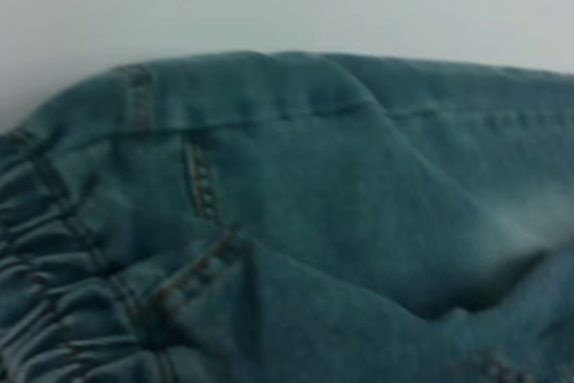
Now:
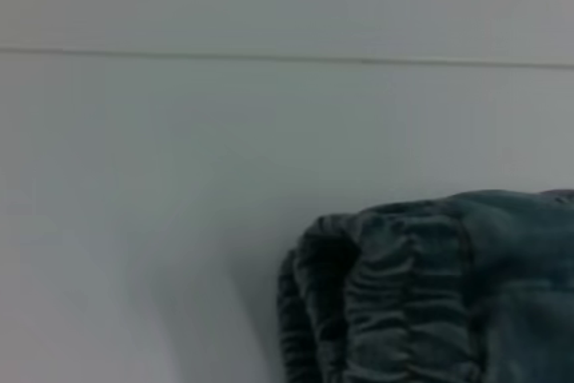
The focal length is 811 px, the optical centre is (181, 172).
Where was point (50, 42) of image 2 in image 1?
out of view
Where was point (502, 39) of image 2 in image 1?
out of view
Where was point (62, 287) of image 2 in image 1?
out of view
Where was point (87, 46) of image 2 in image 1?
out of view
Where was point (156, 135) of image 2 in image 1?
out of view
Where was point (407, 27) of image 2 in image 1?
out of view
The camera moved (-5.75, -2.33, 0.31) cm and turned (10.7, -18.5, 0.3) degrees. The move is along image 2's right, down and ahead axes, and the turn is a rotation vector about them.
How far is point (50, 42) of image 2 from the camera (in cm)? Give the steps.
Match in image 1: out of view, so can't triangulate
Depth by eye ≈ 36.0 cm
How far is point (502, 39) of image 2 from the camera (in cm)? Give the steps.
Match in image 1: out of view, so can't triangulate
Depth by eye ≈ 44.7 cm
